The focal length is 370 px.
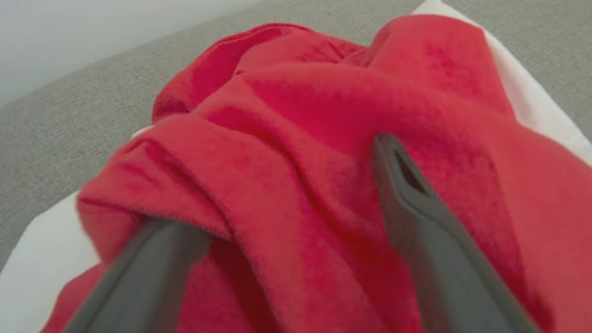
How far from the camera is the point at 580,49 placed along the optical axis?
28.0 centimetres

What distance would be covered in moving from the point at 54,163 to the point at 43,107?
0.050 metres

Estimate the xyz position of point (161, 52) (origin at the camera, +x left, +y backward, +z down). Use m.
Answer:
(0.106, -0.283, -0.090)

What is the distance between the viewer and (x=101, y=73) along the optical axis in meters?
0.268

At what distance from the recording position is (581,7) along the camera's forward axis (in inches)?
12.22

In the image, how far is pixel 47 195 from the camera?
215 mm

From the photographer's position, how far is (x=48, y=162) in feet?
0.745

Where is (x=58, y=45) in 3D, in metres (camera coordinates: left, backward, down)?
(0.208, -0.306, -0.106)

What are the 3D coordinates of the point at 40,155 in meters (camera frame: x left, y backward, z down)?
(0.163, -0.229, -0.007)

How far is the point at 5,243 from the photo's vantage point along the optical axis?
19.9cm

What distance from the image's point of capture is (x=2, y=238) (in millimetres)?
200

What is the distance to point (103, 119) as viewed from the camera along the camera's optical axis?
0.810 feet

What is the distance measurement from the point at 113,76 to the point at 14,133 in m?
0.076

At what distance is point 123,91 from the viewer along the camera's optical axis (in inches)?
10.24
